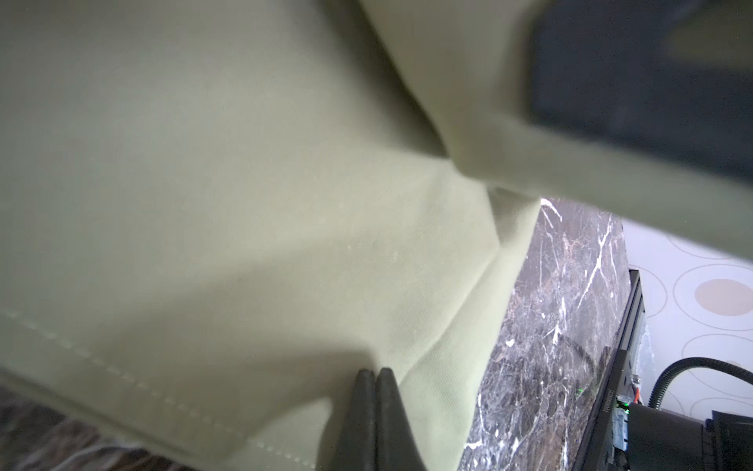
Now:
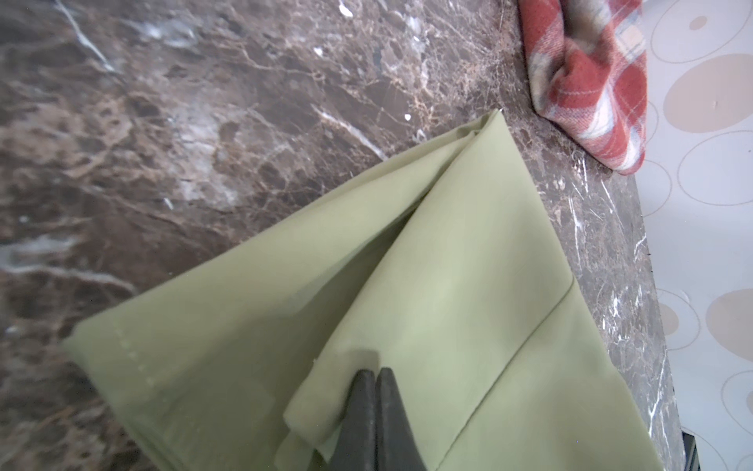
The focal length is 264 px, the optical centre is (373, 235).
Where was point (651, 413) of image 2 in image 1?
[599, 244]
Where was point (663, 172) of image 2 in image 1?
out of view
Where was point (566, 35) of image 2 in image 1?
out of view
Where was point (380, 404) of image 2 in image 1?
on the gripper
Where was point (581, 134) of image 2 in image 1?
out of view
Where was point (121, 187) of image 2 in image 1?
out of view
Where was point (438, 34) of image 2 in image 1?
out of view
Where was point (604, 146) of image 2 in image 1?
out of view
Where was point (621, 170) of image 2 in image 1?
out of view
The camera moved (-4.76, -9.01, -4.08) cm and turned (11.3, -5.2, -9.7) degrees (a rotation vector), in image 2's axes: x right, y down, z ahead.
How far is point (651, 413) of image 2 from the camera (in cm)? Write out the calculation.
Same point in image 1: (599, 244)
Lens distortion: small, but non-square pixels can throw off triangulation
Depth by eye ≈ 33.5 cm
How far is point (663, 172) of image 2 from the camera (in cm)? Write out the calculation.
Same point in image 1: out of view, so can't triangulate
Depth by eye ≈ 46.1 cm
